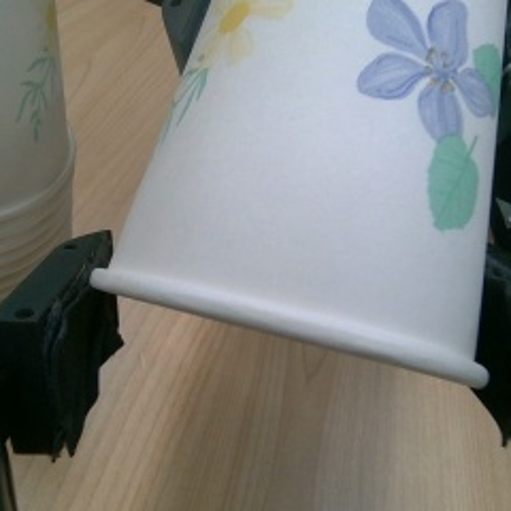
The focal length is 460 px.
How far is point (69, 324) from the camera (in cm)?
7.5
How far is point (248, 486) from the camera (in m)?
0.19
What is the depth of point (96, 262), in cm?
9.0
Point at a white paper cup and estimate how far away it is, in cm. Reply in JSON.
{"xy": [305, 231], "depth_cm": 6.3}
